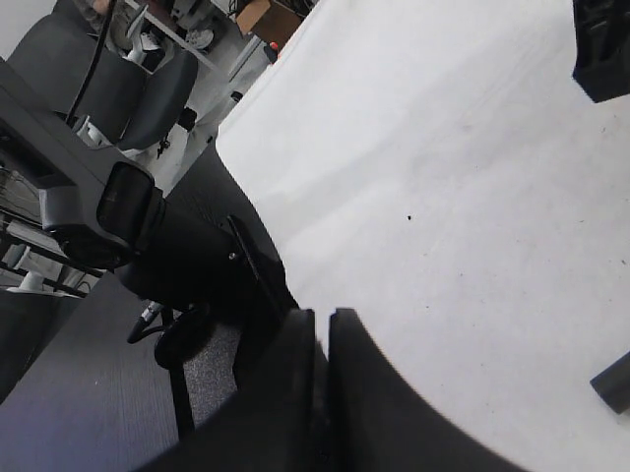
In the comparison between the point at column 420, row 278 and the point at column 235, row 193, the closer to the camera is the point at column 420, row 278.
As for the point at column 374, row 28 and the point at column 476, row 267, the farther away is the point at column 374, row 28.
The point at column 154, row 277 appears at a camera distance of 47.1 centimetres.
The z-distance from the camera to the point at column 47, row 284 is 210.9 centimetres.
The z-distance from the camera to the point at column 201, row 40 is 343.0 centimetres.
The estimated distance from the point at column 154, row 277 to the point at column 201, row 40 is 329.7 centimetres.
